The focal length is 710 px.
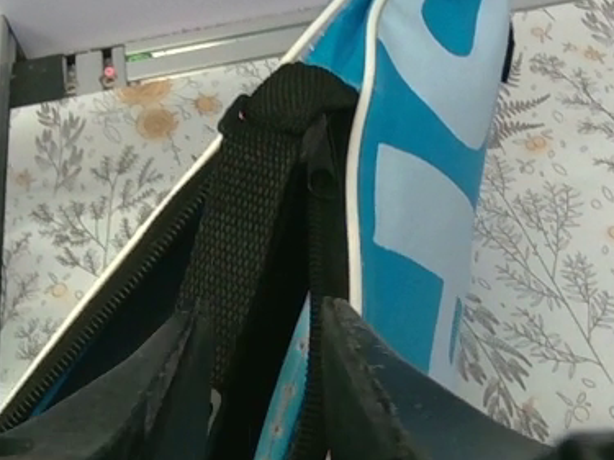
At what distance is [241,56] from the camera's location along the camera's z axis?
54.7 cm

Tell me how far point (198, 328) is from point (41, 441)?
5.1 centimetres

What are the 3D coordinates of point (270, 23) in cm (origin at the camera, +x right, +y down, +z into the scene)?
(-3.0, -16.9, 57.8)

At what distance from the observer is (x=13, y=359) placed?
1.294ft

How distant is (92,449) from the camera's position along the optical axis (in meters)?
0.070

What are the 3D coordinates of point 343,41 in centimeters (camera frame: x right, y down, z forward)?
(0.9, -4.8, 18.2)

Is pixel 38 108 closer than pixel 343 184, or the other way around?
pixel 343 184

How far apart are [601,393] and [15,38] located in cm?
51.5

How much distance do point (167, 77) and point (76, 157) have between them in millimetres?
108

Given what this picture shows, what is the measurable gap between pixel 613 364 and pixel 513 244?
0.086 metres

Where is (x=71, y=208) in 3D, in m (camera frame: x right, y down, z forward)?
(-0.154, -0.014, 0.454)

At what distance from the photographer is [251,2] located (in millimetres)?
604

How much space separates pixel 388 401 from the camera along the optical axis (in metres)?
0.090

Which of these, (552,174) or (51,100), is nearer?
(552,174)

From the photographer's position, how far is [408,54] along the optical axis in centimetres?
18.8

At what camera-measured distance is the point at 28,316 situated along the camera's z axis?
16.15 inches

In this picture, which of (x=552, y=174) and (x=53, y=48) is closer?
(x=552, y=174)

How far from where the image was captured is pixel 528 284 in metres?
0.408

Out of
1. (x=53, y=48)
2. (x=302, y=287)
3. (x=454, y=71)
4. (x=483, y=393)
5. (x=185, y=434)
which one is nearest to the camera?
(x=185, y=434)

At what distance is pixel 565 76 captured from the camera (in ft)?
1.635

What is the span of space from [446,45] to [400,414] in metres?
0.138

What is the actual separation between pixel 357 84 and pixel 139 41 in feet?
1.449

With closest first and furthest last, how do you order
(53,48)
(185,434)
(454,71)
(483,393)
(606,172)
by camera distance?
(185,434)
(454,71)
(483,393)
(606,172)
(53,48)
